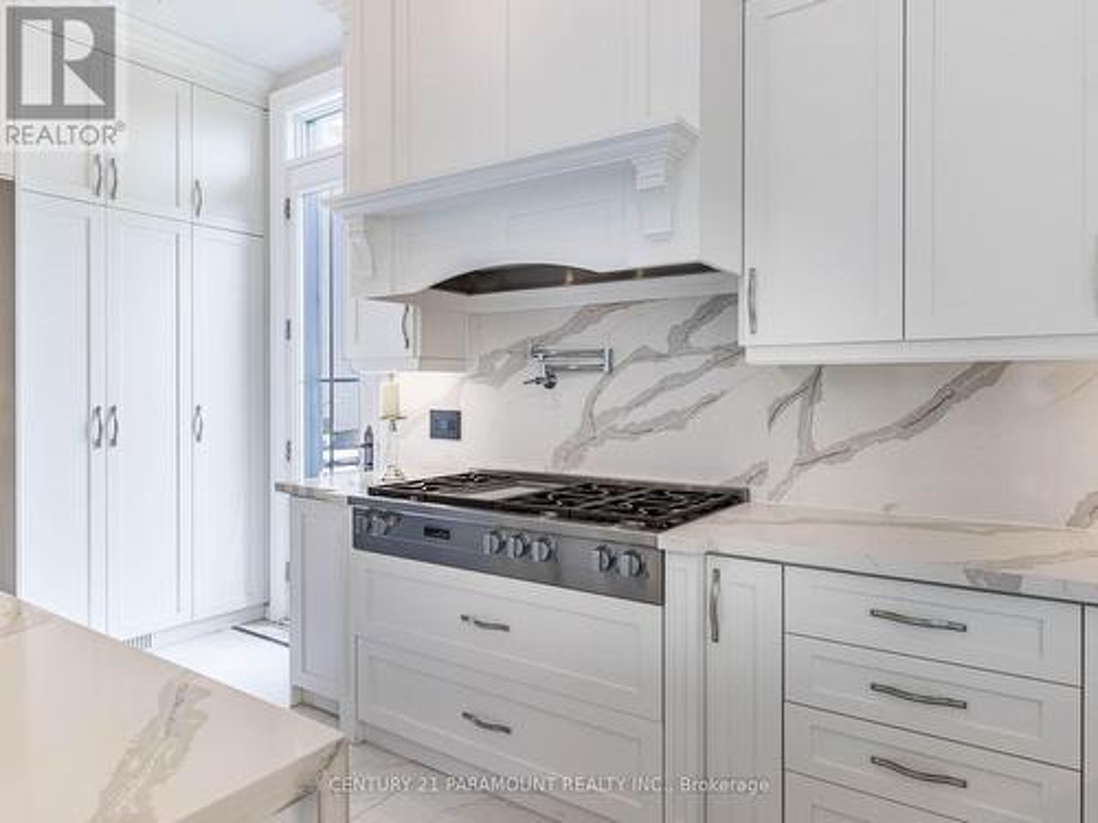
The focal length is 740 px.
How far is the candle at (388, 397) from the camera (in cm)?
306.4
